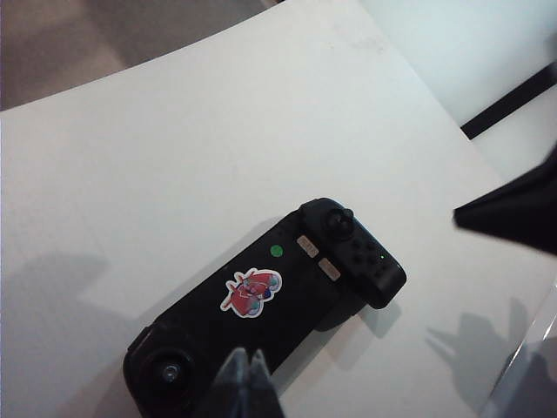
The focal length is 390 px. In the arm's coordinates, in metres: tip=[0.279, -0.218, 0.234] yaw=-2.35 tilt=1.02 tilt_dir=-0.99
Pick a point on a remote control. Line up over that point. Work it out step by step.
Remote control: pixel (265, 305)
Spot straight below the gripper: (172, 395)
Gap right in the picture ≈ 0.058 m
Gap up in the picture ≈ 0.063 m
Picture right, in the arm's axes = (cos(yaw), sin(yaw)) = (cos(-2.35), sin(-2.35)) = (-0.703, -0.711)
Picture up, in the arm's axes = (-sin(yaw), cos(yaw)) = (0.711, -0.703)
Move = gap right × picture right + gap up × picture up = 0.058 × (-0.703, -0.711) + 0.063 × (0.711, -0.703) = (0.004, -0.086) m
New position = tip + move = (0.279, -0.218) + (0.004, -0.086) = (0.283, -0.304) m
Distance to move = √(0.004² + (-0.086)²) = 0.086 m
Lined up before moving (within 0.02 m)? 0.086 ≥ 0.02, so no
